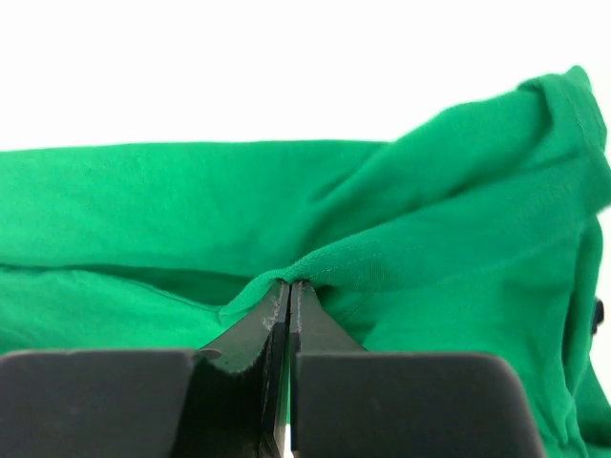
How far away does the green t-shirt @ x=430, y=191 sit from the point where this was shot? 181 mm.
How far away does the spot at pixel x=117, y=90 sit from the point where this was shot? 237 mm.
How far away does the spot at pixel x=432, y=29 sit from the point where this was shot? 181 mm.
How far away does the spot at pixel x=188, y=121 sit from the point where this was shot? 229 mm.
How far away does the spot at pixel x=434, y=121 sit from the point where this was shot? 172 mm.
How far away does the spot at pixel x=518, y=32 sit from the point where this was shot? 172 mm.
